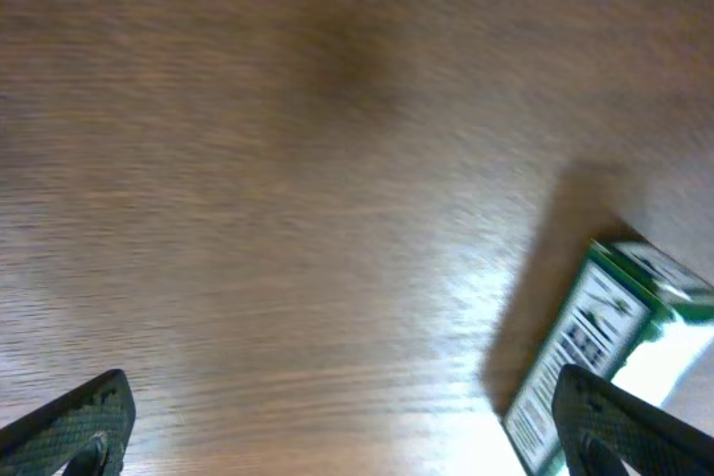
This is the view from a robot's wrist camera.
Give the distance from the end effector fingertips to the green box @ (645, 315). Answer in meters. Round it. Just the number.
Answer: 0.09
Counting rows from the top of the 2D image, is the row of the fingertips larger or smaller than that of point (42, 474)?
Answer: smaller
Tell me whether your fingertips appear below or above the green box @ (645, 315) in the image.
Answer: below
